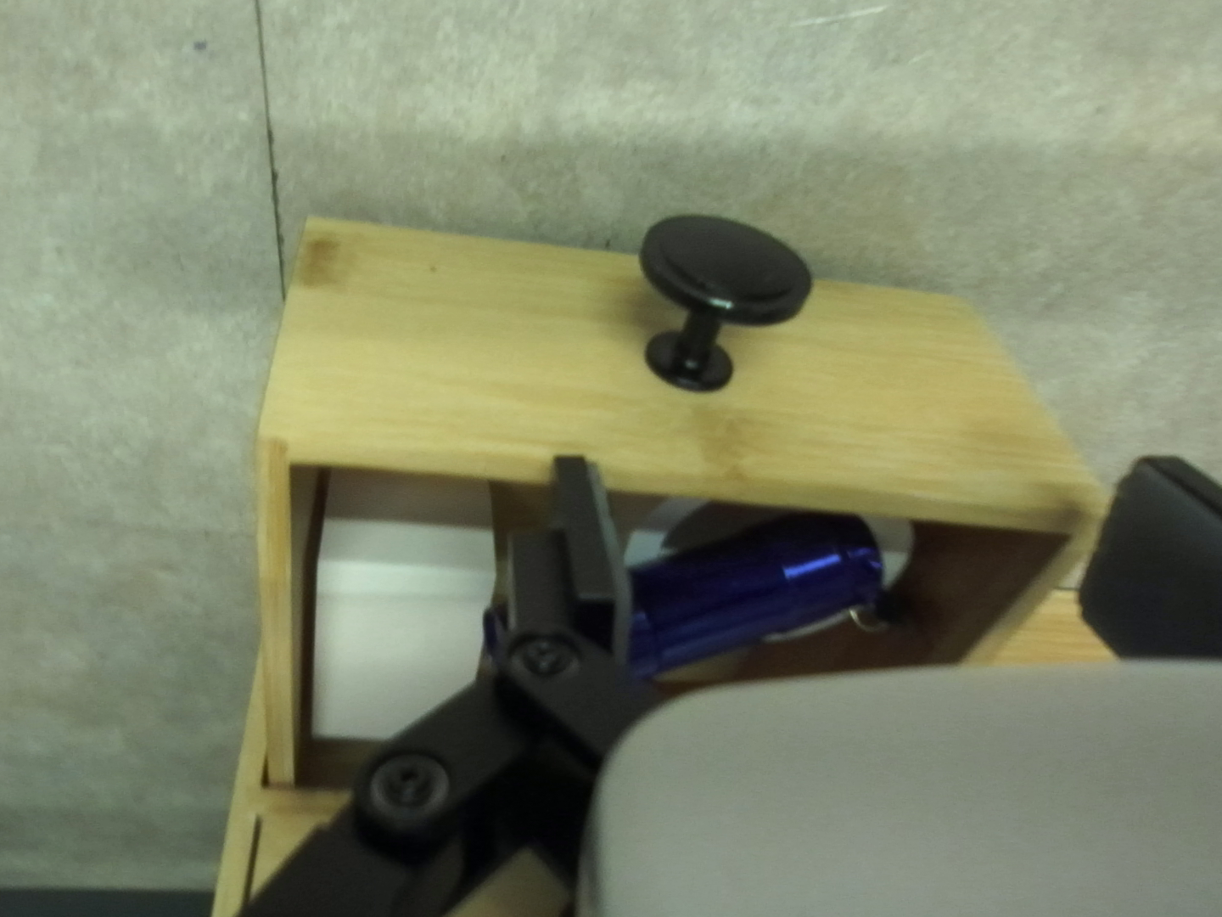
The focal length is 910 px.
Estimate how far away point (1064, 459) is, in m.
0.173
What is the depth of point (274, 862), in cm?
21.0
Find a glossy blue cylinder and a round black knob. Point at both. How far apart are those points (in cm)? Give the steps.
Glossy blue cylinder: pixel (748, 587), depth ≈ 19.7 cm
Round black knob: pixel (719, 266), depth ≈ 15.7 cm
Gap across the image ≈ 6.3 cm
Depth gap = 19.7 - 15.7 = 4.0 cm
Straight-line distance = √(gap across the image² + depth gap²) = √(6.3² + 4.0²) = 7.5 cm
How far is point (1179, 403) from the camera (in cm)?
24.6
